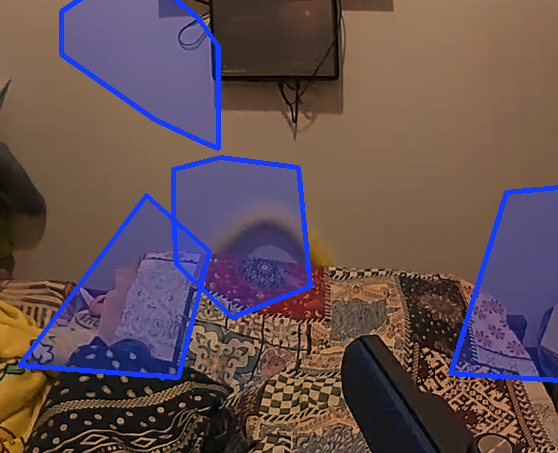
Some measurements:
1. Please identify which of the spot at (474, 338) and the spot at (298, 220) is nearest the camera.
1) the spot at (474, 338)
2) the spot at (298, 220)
1
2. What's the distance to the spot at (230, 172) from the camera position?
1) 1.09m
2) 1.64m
2
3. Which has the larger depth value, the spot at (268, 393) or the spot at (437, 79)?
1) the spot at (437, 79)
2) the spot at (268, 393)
1
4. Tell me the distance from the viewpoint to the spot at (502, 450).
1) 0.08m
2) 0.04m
1
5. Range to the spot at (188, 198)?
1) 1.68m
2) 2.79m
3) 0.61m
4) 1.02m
1
